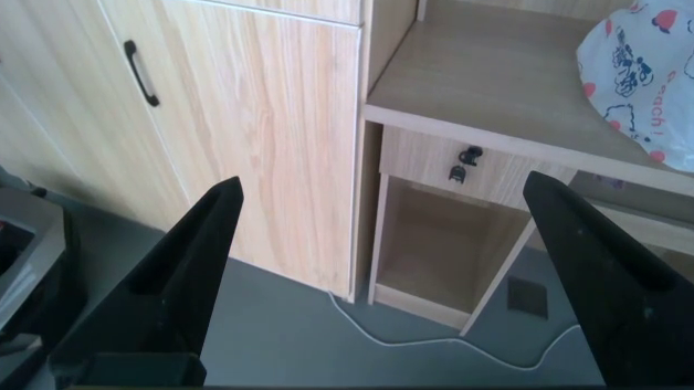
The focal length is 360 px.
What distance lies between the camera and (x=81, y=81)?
2.441ft

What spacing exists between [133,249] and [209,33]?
891mm

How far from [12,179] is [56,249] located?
1.954ft

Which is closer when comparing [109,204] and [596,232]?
[596,232]

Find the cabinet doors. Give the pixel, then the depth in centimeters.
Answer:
(271, 140), 67.4 centimeters

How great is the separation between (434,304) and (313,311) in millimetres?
350

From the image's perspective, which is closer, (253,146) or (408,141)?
(408,141)

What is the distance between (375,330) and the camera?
1022 mm

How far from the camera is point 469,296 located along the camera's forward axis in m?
0.965

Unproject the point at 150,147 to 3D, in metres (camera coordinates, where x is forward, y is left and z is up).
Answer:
(0.821, 0.445, 0.107)

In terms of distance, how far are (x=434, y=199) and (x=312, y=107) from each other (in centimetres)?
65.3

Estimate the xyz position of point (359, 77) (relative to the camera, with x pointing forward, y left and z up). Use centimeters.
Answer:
(53.2, -1.9, 17.0)

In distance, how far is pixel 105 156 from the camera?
0.921 m

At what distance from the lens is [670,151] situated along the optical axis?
456 mm

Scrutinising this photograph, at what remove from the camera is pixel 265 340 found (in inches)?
39.27

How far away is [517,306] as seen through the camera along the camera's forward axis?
106.5cm

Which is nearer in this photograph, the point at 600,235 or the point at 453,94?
the point at 600,235

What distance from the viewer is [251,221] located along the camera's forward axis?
0.894 metres
